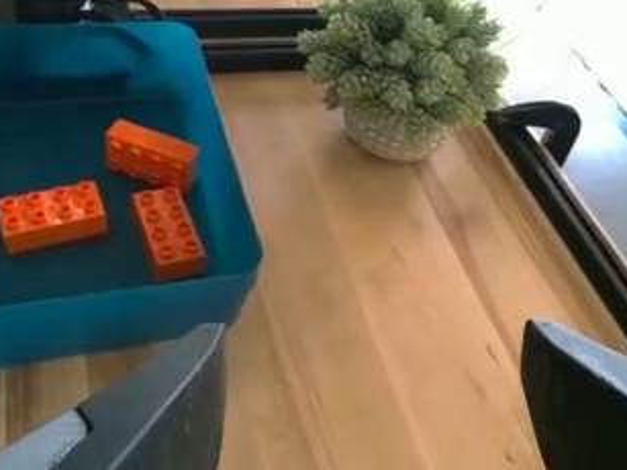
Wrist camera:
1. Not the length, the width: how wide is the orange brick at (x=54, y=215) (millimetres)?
37 mm.
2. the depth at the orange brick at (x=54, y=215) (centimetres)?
42.8 cm.
